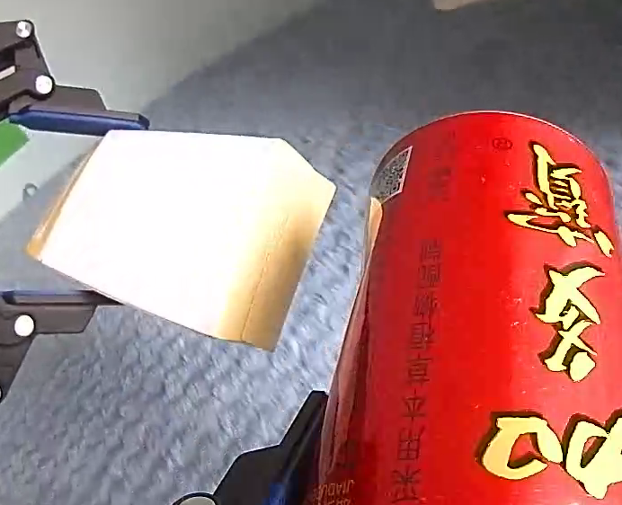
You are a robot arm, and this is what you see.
Input: Please tell me the depth of the spot at pixel (211,122) as seen from the camera. (Unit: mm)
Output: 695
Input: What's the range from the camera to the spot at pixel (535,108) (mm)?
Output: 411
Input: From this vantage point, how far off is the spot at pixel (337,427) (mm)?
Output: 89
Input: What's farther from the viewpoint: the spot at pixel (537,73) or the red can at pixel (488,362)?
Output: spot at pixel (537,73)
